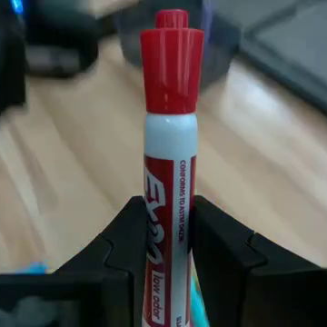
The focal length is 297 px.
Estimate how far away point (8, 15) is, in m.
0.151
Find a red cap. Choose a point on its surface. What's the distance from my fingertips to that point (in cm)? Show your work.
Where the fingertips would meet: pixel (174, 212), depth: about 10.9 cm
Red cap: pixel (171, 72), depth: about 8.3 cm
Ahead = object depth - fingertip depth = 8.3 - 10.9 = -2.6 cm
Right of the fingertips: about -0.3 cm
Down from the fingertips: about -4.3 cm
Total distance = sqrt(ahead^2 + right^2 + down^2) = sqrt((-2.6)^2 + (-0.3)^2 + (-4.3)^2) = 5.0 cm
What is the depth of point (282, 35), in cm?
192.5
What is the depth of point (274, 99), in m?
0.491
